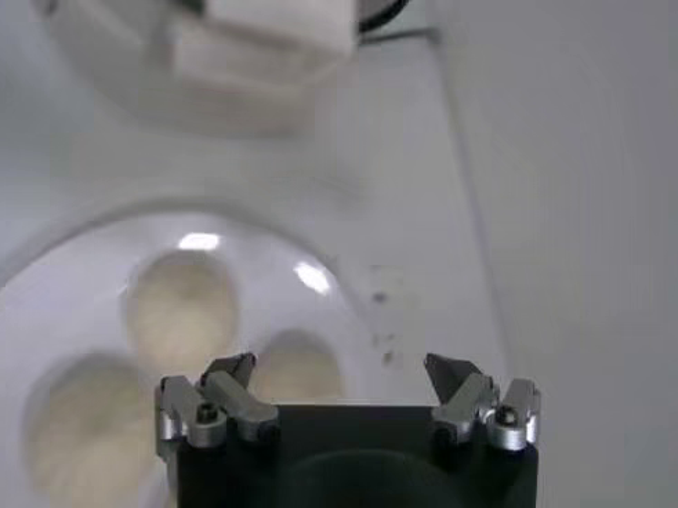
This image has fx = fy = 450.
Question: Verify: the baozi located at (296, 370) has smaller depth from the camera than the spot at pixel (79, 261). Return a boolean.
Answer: false

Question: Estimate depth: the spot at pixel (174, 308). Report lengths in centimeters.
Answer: 32.3

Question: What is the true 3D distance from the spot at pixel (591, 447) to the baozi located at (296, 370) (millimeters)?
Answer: 313

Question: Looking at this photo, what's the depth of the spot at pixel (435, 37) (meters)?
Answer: 0.487

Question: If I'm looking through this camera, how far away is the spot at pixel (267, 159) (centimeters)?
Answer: 38.1

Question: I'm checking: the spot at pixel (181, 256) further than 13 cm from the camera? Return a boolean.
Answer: true

